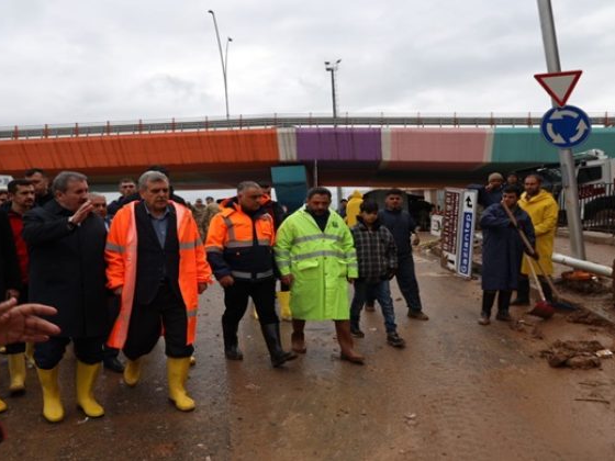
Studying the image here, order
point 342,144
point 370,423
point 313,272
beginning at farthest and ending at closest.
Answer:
point 342,144
point 313,272
point 370,423

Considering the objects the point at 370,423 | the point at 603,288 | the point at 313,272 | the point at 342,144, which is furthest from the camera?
the point at 342,144

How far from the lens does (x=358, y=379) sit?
4.39 meters

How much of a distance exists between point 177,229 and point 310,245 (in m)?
1.44

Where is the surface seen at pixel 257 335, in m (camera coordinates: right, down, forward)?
(-0.59, 1.24, 5.97)

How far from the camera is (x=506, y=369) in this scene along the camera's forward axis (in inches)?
181

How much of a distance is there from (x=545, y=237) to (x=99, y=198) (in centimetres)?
554

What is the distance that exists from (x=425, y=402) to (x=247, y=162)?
26059 mm

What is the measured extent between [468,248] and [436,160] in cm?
2131

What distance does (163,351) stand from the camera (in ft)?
17.3

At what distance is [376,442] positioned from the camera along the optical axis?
3.21 metres

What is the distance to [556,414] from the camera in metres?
3.60

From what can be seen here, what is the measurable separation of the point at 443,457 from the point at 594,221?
12844 millimetres

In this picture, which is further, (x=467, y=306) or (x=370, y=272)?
(x=467, y=306)

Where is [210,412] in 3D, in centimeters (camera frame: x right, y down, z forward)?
(-71, 133, 368)

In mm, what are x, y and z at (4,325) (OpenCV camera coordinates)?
(-896, 281, 1470)

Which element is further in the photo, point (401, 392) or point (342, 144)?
point (342, 144)

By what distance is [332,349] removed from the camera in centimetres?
530

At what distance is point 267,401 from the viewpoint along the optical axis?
3.91 meters

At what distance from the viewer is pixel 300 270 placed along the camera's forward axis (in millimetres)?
4810

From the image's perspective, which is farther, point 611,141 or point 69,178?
point 611,141

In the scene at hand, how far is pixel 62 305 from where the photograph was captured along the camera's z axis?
3.44 meters

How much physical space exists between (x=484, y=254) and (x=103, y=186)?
36.4 m
